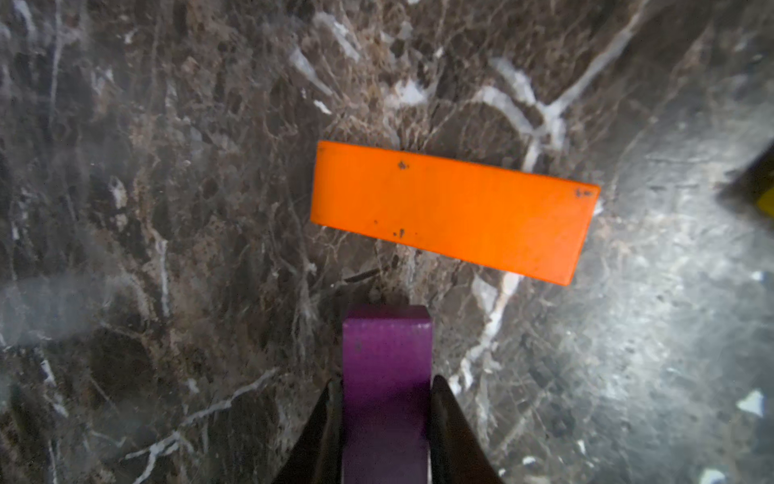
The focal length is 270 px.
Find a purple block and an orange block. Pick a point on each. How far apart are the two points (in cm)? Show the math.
Purple block: pixel (388, 335), depth ≈ 8.4 cm
Orange block: pixel (487, 215), depth ≈ 8.4 cm
Gap across the image ≈ 4.6 cm
Depth gap = 8.4 − 8.4 = 0.0 cm
Distance = √(gap across the image² + depth gap²) = √(4.6² + 0.0²) = 4.6 cm
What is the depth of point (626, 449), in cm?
9.6
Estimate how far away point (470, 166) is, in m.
0.08
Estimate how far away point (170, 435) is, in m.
0.17
